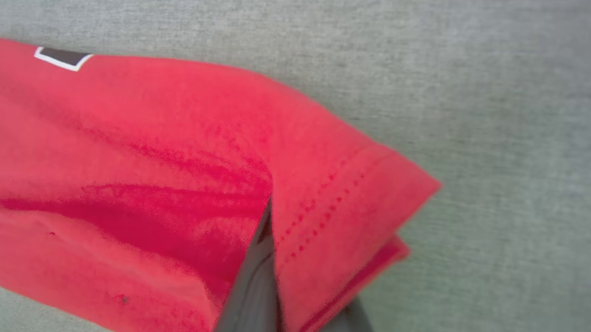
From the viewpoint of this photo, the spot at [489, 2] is 0.105 metres away.
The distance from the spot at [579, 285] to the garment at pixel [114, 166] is 0.199 metres.
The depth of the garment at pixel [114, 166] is 0.142 metres.
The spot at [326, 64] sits 0.118 metres from the camera.
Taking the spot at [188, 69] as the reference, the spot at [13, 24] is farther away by 0.034 metres.
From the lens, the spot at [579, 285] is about 0.101 metres away.
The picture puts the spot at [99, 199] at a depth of 0.147 metres.
